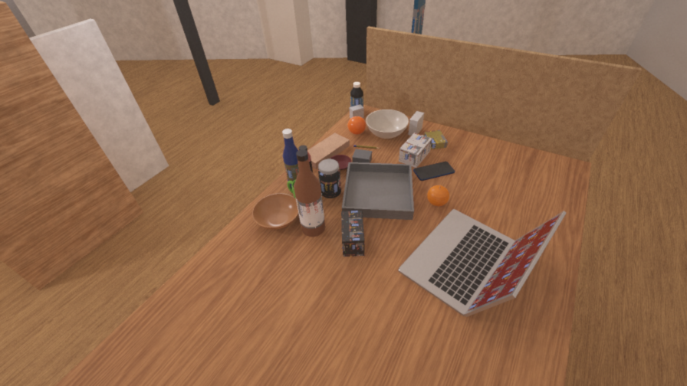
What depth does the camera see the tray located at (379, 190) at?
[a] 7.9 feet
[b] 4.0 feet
b
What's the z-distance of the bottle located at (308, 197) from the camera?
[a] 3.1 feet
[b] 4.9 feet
a
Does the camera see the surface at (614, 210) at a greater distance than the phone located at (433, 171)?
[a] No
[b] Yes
b
